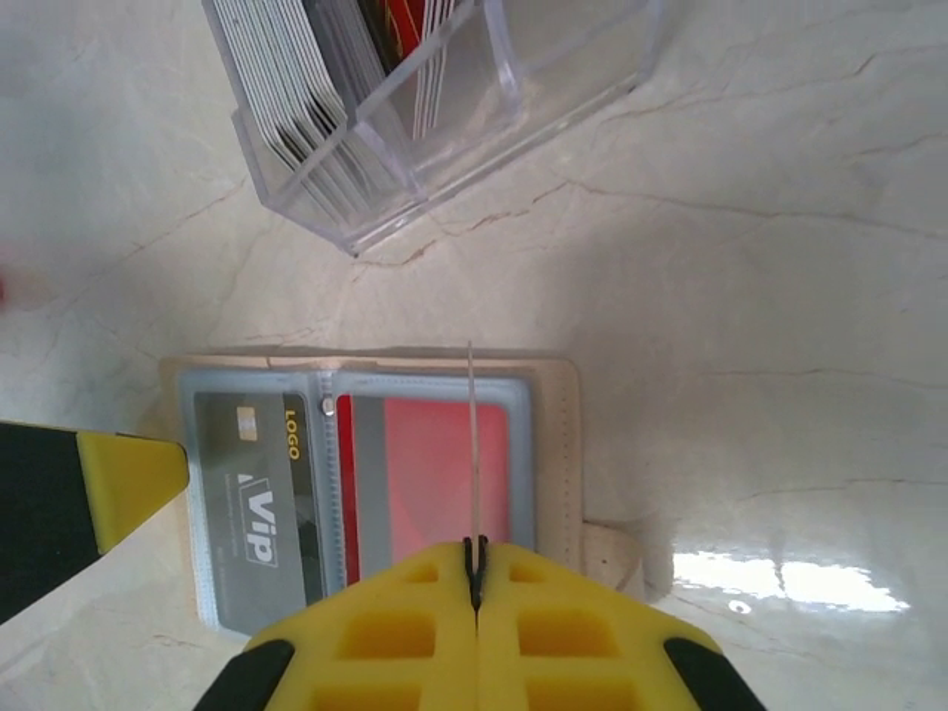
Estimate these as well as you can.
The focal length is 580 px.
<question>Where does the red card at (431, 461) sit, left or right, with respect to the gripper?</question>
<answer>left</answer>
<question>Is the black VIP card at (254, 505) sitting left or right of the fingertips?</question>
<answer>left</answer>
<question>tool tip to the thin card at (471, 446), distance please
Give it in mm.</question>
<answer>approx. 60mm</answer>
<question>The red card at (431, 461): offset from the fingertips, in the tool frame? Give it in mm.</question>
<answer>11mm left, 22mm down and 61mm forward</answer>
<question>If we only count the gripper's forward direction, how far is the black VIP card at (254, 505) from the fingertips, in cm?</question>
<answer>approx. 8.2cm</answer>
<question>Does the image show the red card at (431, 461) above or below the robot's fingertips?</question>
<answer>above</answer>
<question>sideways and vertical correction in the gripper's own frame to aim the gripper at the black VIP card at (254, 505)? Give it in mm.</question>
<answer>72mm left and 56mm down</answer>
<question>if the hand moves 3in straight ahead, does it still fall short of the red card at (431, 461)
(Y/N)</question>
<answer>N</answer>
